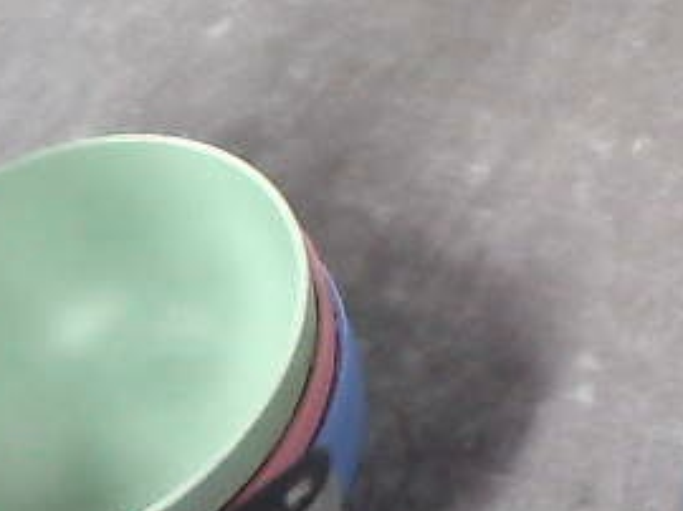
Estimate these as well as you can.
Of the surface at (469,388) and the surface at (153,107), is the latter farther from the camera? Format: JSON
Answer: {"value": true}
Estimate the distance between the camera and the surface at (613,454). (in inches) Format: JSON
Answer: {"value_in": 15}
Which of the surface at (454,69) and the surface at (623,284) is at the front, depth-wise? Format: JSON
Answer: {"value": "surface at (623,284)"}
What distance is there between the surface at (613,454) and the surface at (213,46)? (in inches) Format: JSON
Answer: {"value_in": 13}
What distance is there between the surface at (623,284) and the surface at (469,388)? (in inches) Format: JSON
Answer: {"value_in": 3}
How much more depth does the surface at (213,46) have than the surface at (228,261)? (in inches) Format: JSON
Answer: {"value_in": 7}
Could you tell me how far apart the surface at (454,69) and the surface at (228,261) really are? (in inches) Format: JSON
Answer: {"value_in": 7}
